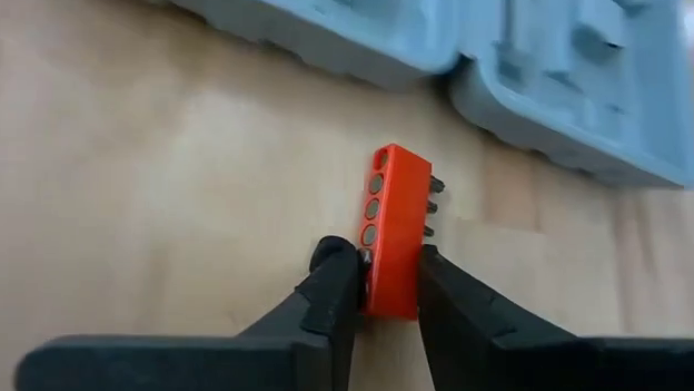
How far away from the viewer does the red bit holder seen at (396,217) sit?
Somewhere near 0.100 m.
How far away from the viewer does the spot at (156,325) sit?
Somewhere near 0.079 m.
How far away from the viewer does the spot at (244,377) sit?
Somewhere near 0.036 m.
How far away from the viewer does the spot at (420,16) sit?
Somewhere near 0.106 m.
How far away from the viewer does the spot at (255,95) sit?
Somewhere near 0.097 m.
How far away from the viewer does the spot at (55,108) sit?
Somewhere near 0.077 m.
